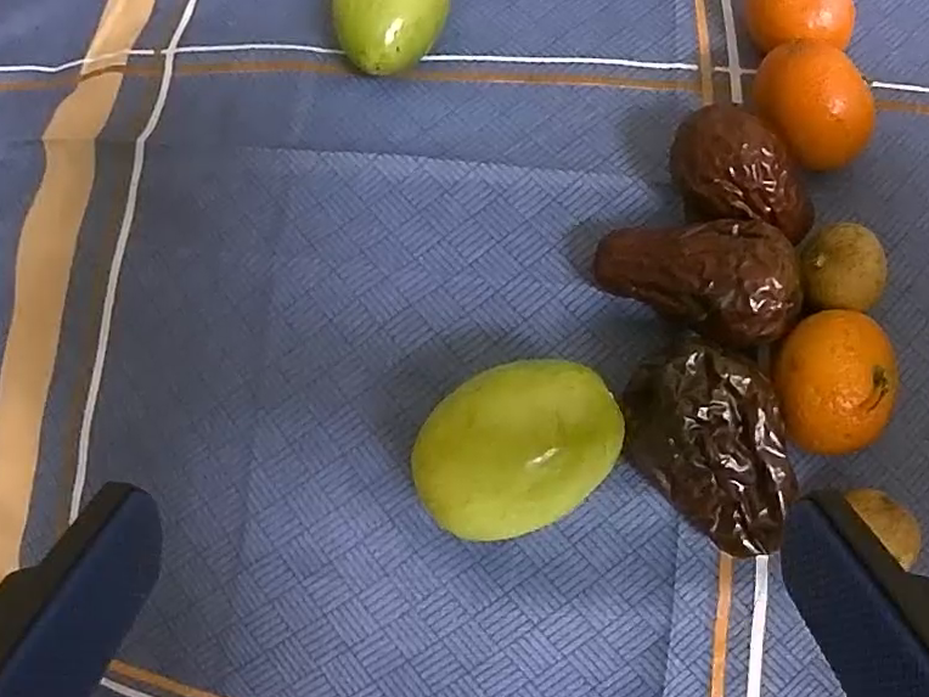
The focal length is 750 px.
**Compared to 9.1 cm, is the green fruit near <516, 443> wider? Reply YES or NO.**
NO

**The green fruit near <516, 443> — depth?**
15.7 cm

